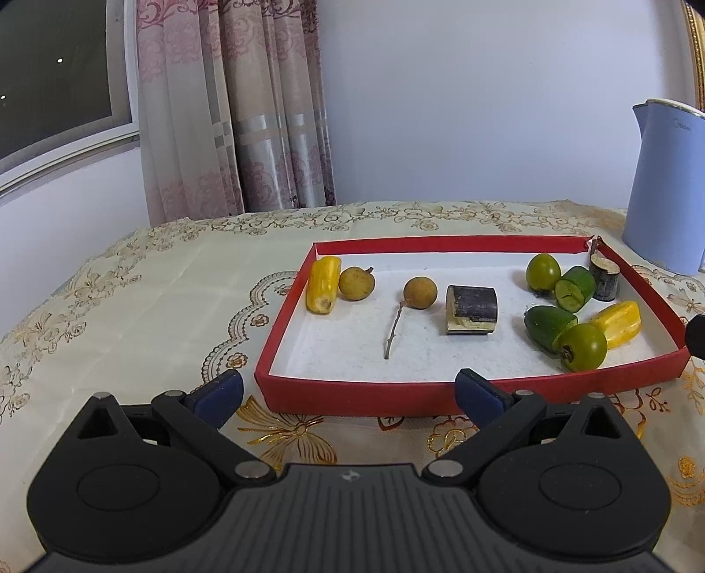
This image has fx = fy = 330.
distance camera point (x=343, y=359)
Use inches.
9.0 in
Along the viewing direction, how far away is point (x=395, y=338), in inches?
9.5 in
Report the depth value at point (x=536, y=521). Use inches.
1.6 in
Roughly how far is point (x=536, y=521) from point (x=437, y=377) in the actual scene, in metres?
0.166 m
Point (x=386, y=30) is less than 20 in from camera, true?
no
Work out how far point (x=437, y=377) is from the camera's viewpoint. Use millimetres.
203 mm
